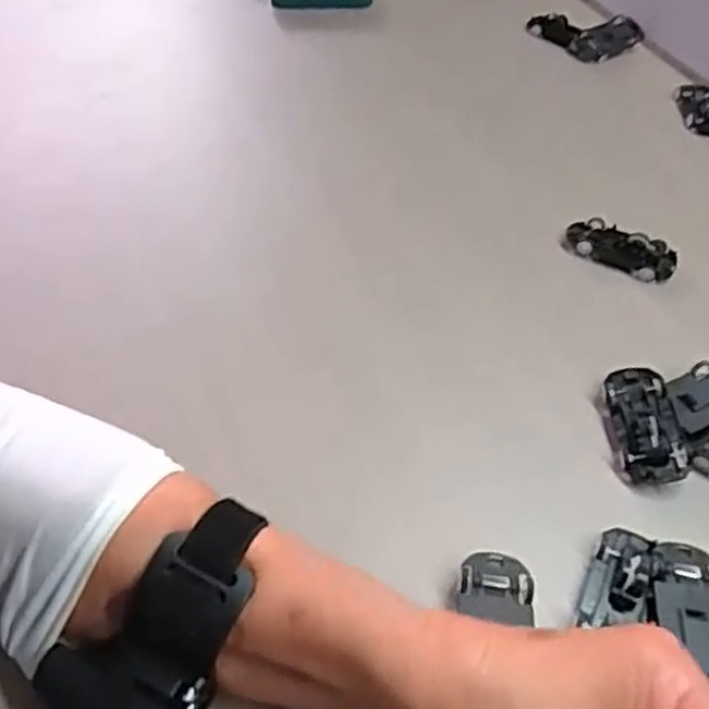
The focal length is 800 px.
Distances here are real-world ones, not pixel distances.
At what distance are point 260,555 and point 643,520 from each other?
0.193m

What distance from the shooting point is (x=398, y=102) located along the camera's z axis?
0.669 m

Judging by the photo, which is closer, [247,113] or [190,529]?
[190,529]

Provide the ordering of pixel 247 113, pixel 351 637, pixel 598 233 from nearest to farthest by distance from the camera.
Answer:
pixel 351 637 < pixel 598 233 < pixel 247 113

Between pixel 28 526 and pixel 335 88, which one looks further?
pixel 335 88

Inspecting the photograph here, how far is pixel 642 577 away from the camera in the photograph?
348mm

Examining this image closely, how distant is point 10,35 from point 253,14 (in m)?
0.206

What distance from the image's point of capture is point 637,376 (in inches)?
16.72

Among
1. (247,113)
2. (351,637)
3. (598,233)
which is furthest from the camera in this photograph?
(247,113)

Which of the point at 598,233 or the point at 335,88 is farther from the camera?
the point at 335,88

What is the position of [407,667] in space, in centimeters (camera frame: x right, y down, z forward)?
(1.6, 9.6, 25.6)

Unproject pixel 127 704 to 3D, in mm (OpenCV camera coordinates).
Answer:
(-78, 118, 275)

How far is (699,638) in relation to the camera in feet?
1.104

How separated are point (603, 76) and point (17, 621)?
0.575 meters

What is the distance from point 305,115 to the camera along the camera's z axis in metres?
0.659

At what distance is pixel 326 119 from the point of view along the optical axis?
65.3 centimetres

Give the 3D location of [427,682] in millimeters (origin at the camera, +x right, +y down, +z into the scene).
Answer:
(21, 99, 253)

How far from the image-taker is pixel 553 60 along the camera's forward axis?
668 mm

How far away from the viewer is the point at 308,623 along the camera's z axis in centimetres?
26.6

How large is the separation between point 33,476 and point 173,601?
6.7 centimetres

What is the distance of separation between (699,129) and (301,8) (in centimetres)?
34.3

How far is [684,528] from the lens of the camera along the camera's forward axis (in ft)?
1.234

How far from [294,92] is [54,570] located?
48.2 centimetres
